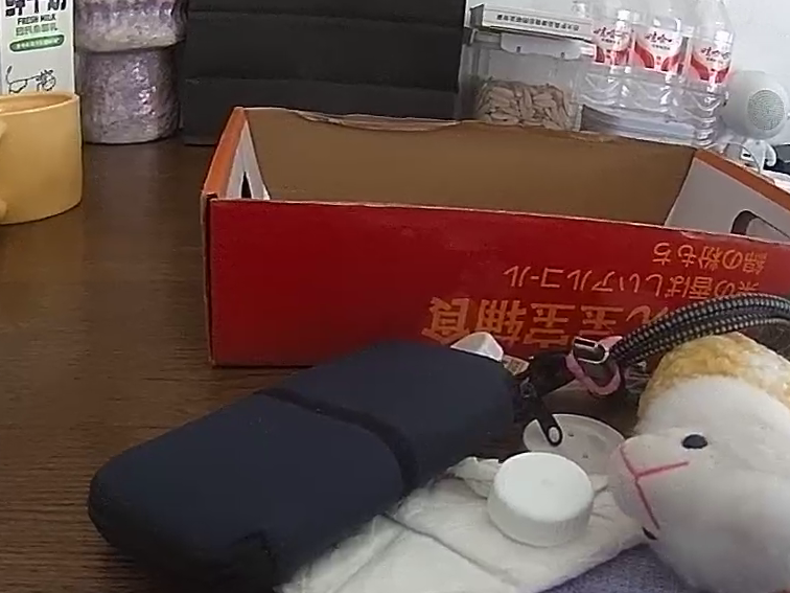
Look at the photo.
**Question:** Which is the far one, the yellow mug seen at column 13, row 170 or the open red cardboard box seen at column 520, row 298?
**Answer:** The yellow mug

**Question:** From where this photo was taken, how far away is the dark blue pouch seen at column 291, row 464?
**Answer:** 20.2 centimeters

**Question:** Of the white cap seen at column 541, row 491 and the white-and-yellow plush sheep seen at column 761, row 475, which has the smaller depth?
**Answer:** The white-and-yellow plush sheep

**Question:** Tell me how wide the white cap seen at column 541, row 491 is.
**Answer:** 2.7 centimeters

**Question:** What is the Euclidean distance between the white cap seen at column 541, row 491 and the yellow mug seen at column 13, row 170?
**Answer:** 40.4 centimeters

